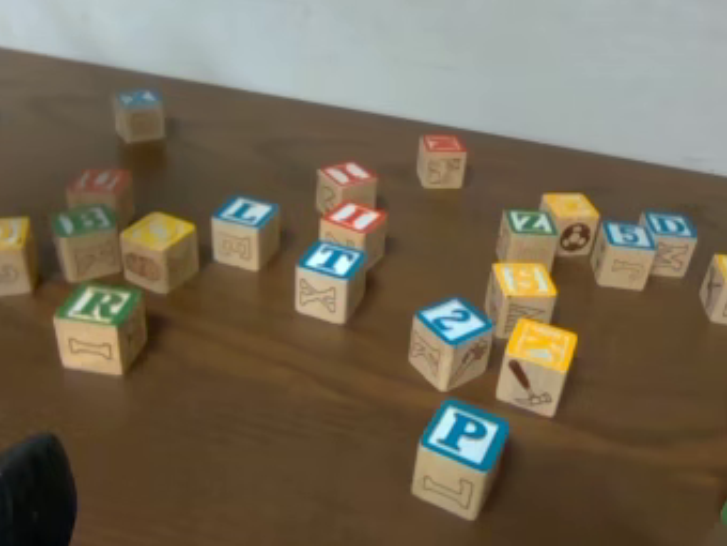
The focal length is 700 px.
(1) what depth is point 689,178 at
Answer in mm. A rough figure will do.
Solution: Its depth is about 560 mm.
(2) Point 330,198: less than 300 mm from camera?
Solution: No
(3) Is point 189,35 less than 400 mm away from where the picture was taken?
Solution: No
